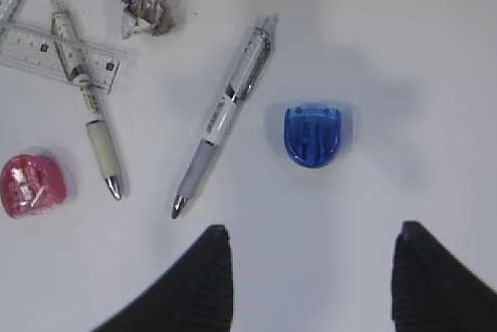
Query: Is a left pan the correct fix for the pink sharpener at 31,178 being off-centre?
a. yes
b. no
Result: a.
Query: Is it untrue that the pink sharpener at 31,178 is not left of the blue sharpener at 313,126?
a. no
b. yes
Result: b.
